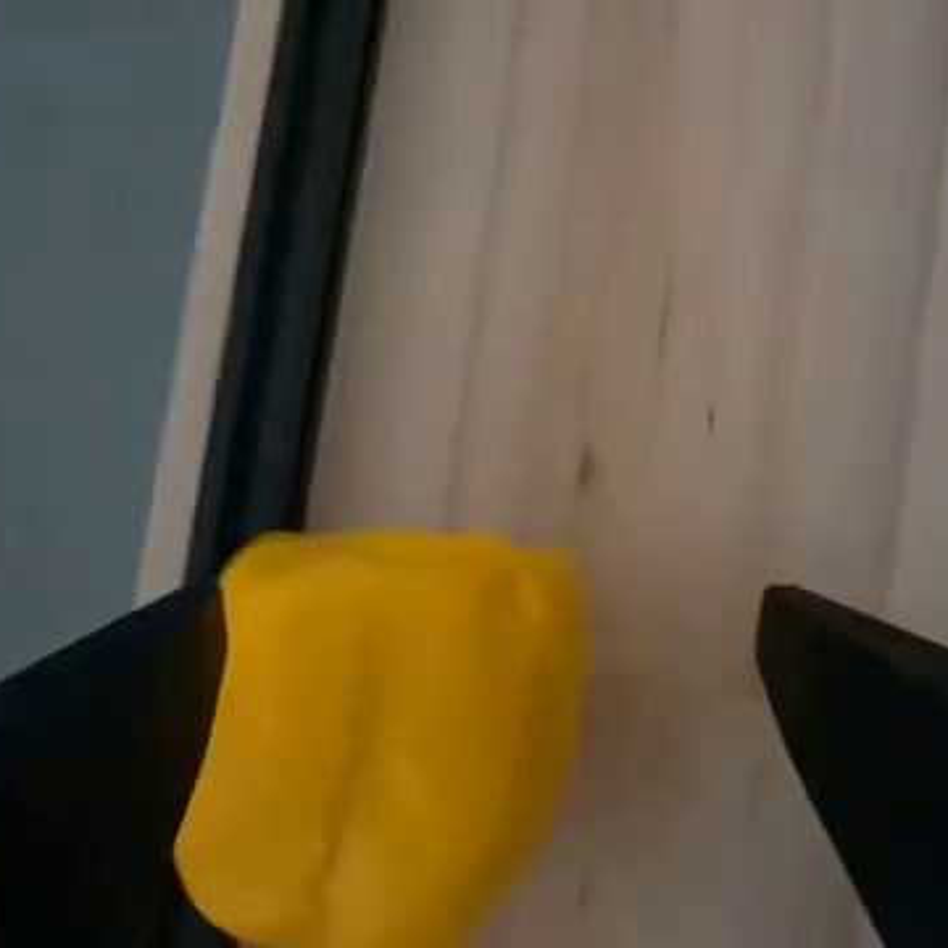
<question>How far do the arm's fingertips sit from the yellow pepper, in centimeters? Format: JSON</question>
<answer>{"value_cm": 3.5}</answer>
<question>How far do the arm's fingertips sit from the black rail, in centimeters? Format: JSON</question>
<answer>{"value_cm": 11.9}</answer>
